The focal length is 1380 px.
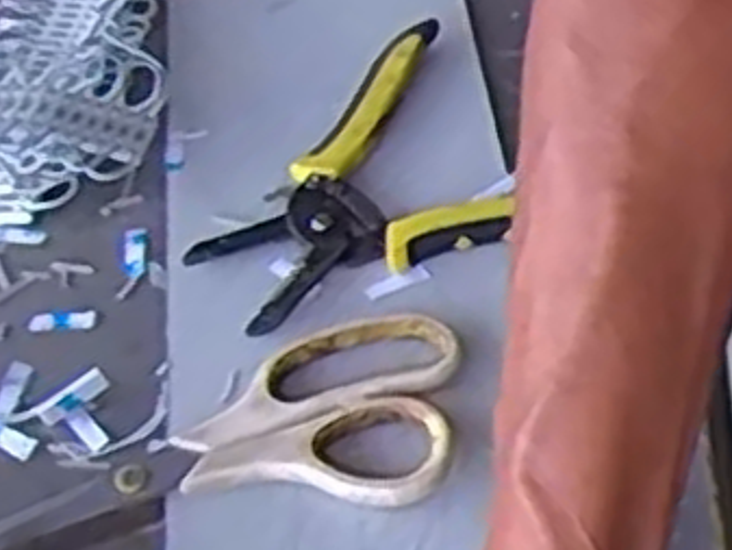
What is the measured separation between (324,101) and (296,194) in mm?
64

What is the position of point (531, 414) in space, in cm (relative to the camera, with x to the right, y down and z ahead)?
(3.7, 3.1, 30.7)

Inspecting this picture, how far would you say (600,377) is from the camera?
0.31 m

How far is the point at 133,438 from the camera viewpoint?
49.7 centimetres

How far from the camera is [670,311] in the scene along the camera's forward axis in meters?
0.31

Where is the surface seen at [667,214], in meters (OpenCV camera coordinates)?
(0.070, -0.014, 0.315)

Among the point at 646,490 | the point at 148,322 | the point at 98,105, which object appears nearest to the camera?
the point at 646,490

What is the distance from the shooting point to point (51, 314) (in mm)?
542

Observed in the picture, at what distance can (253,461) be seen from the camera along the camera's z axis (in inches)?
18.49

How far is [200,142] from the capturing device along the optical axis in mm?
593

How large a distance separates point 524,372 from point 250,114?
1.030 ft

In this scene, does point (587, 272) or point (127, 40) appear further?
point (127, 40)

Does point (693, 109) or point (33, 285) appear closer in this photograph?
point (693, 109)

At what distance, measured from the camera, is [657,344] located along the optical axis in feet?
1.02

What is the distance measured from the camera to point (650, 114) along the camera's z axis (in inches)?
12.39

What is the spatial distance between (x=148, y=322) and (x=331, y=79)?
15.2 cm

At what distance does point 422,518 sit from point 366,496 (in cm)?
2.0

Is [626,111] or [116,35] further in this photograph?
[116,35]

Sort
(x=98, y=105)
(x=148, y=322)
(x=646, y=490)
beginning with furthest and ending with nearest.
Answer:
(x=98, y=105) > (x=148, y=322) > (x=646, y=490)

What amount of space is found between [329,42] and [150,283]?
6.22 inches

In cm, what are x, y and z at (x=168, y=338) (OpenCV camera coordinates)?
(-7.3, 2.3, 51.9)

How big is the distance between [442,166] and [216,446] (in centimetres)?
15.8

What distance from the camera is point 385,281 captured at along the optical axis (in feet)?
1.72
